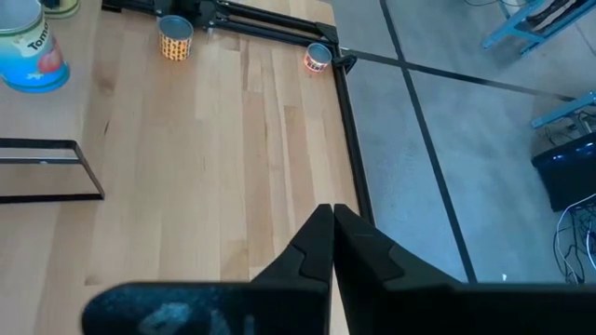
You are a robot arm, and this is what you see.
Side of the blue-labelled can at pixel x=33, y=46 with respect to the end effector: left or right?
Hmm, left.
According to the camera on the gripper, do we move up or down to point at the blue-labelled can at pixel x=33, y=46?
Direction: up.
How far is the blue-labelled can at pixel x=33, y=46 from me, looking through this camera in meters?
About 0.311 metres.
